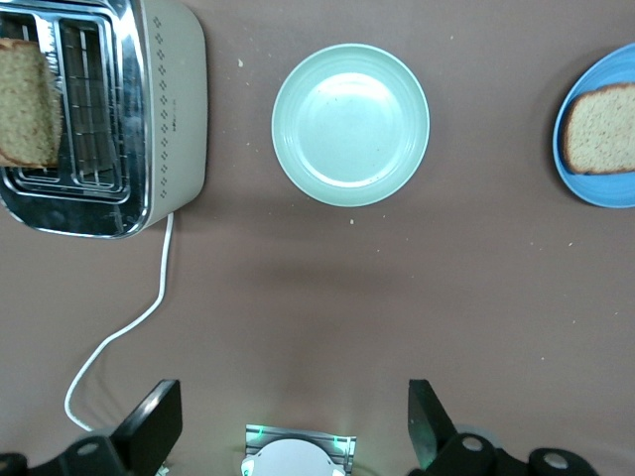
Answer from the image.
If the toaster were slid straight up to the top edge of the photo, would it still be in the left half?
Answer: yes
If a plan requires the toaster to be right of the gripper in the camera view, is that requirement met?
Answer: no
